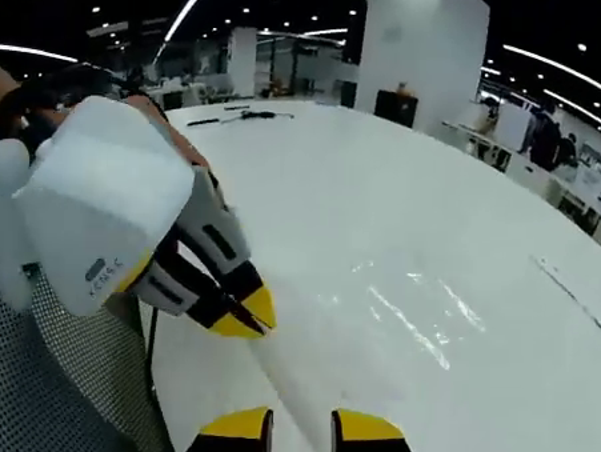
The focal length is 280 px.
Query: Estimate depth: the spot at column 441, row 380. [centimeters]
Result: 19.2cm.
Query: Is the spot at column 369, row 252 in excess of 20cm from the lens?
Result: Yes.
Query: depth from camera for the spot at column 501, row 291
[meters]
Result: 0.301m.
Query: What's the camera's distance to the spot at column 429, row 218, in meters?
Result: 0.447m.
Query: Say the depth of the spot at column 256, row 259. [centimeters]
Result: 31.2cm.
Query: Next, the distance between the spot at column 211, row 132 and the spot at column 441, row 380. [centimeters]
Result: 86.8cm.
